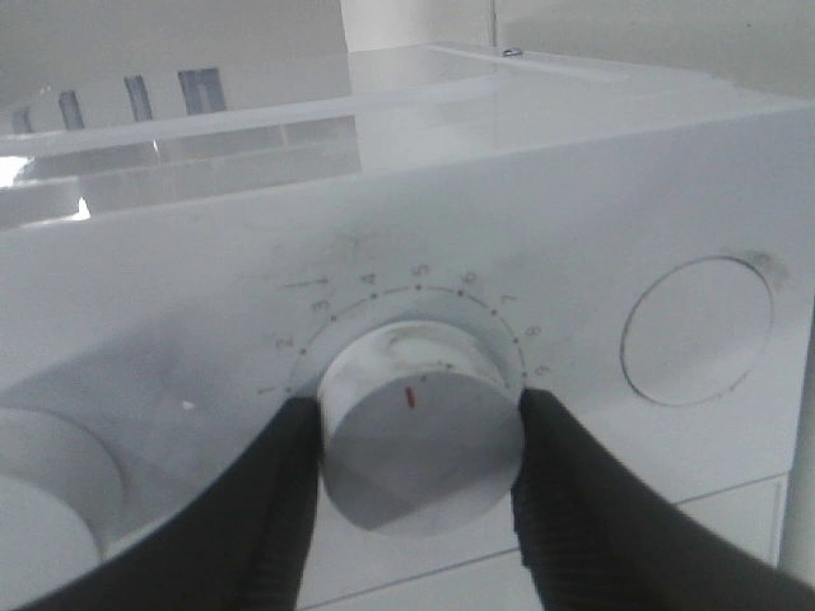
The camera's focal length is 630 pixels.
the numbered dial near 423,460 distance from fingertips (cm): 1.4
